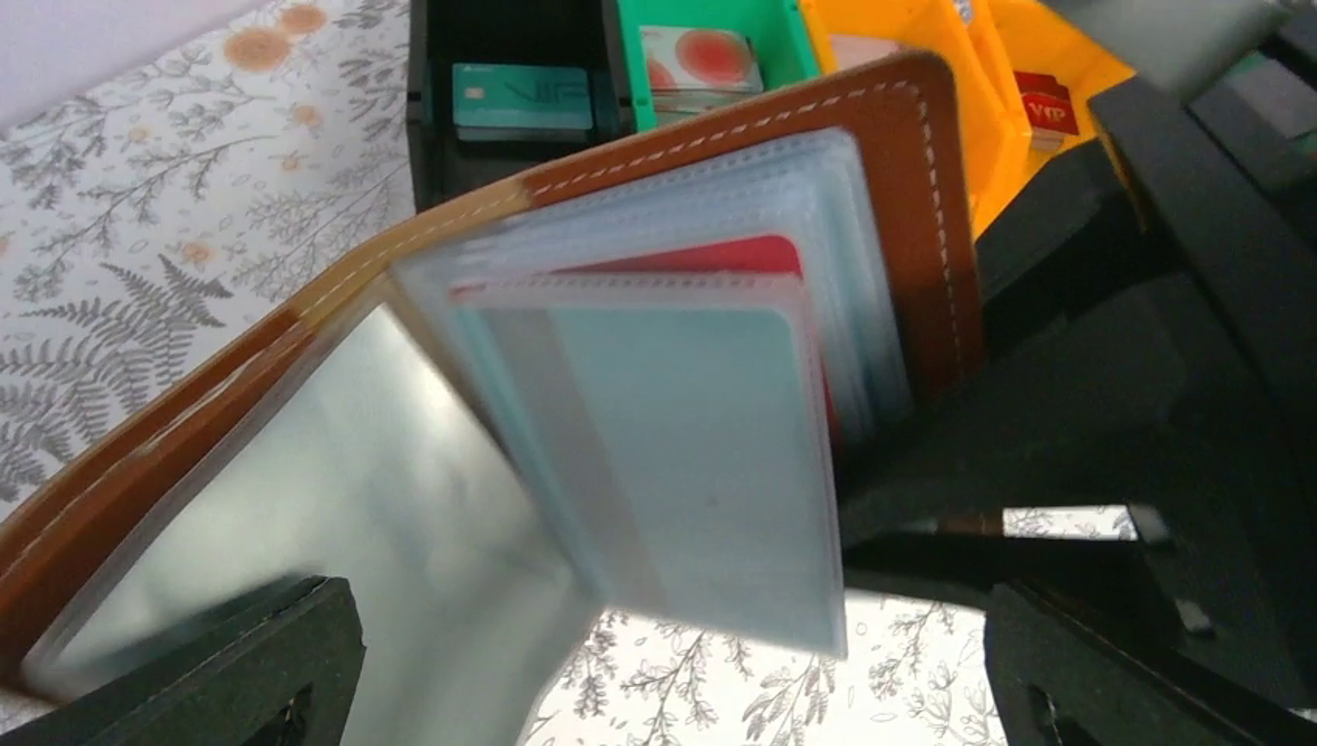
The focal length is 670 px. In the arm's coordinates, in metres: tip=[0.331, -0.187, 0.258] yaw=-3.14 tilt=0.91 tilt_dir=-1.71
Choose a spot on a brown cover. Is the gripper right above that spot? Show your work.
Brown cover: at (889, 100)
Where the gripper would land: (584, 680)
Error right in the image ≈ 0.019 m
Error up in the image ≈ 0.052 m
Image right, in the arm's axes = (cos(yaw), sin(yaw)) = (cos(-3.14), sin(-3.14)) = (-1.000, -0.002)
Image up, in the arm's axes = (-sin(yaw), cos(yaw)) = (0.002, -1.000)
Move = error right * image right + error up * image up = 0.019 * (-1.000, -0.002) + 0.052 * (0.002, -1.000) = (-0.019, -0.052) m
Goal = tip + move = (0.331, -0.187) + (-0.019, -0.052) = (0.312, -0.239) m
Length of the move = sqrt((-0.019)^2 + (-0.052)^2) = 0.055 m
Lined up (within 0.02 m)? 0.055 >= 0.02, so no
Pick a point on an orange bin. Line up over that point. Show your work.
Orange bin: at (999, 139)
Where the gripper would land: (584, 680)
Error right in the image ≈ 0.243 m
Error up in the image ≈ 0.308 m
Image right, in the arm's axes = (cos(yaw), sin(yaw)) = (cos(-3.14), sin(-3.14)) = (-1.000, -0.002)
Image up, in the arm's axes = (-sin(yaw), cos(yaw)) = (0.002, -1.000)
Move = error right * image right + error up * image up = 0.243 * (-1.000, -0.002) + 0.308 * (0.002, -1.000) = (-0.242, -0.308) m
Goal = tip + move = (0.331, -0.187) + (-0.242, -0.308) = (0.089, -0.495) m
Length of the move = sqrt((-0.242)^2 + (-0.308)^2) = 0.392 m
Already lined up (within 0.02 m)? 0.392 >= 0.02, so no
